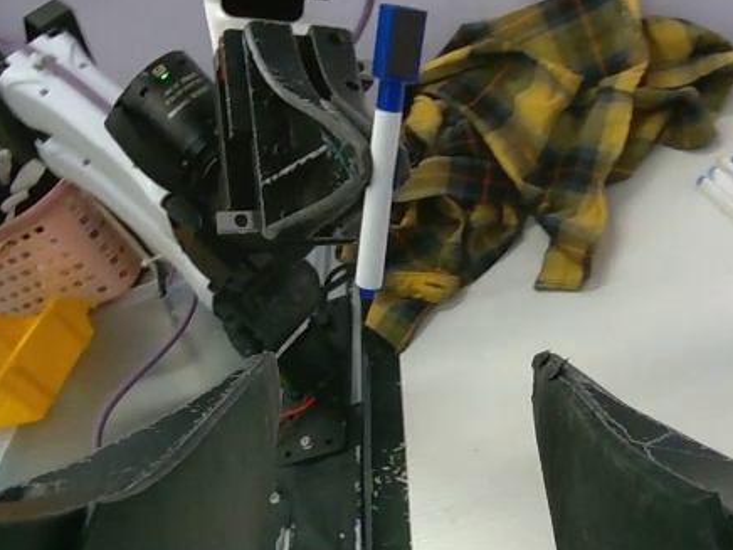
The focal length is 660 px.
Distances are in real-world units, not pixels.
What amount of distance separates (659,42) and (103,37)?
61.2 centimetres

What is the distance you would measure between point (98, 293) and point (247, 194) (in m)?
0.704

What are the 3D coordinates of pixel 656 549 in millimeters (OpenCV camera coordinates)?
(33, 31, 72)

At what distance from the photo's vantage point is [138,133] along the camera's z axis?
15.08 inches

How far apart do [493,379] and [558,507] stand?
0.437m

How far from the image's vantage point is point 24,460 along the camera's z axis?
0.767 metres

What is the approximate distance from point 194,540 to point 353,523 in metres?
0.443

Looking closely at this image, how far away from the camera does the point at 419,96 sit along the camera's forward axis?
700mm

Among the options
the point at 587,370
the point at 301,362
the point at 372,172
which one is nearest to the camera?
the point at 372,172

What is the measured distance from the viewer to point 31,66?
484 mm

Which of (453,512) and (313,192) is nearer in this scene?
(313,192)

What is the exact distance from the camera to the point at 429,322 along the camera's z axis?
63.3 cm

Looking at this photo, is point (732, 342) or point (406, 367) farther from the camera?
point (406, 367)

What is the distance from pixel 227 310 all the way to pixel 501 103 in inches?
13.93

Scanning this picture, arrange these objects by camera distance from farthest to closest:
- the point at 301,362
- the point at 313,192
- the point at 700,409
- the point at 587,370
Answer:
the point at 301,362 → the point at 587,370 → the point at 700,409 → the point at 313,192

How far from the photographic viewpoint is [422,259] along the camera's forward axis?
26.02 inches

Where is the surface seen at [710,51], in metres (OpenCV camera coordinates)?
(0.368, -0.240, 0.678)

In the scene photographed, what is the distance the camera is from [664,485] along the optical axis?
73mm

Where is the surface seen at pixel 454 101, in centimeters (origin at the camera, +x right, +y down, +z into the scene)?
(9.2, -17.8, 67.4)

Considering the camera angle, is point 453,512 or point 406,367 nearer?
point 453,512

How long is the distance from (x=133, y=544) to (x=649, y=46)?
0.741 m

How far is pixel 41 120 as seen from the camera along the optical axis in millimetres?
506

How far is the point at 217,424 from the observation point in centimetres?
10.2
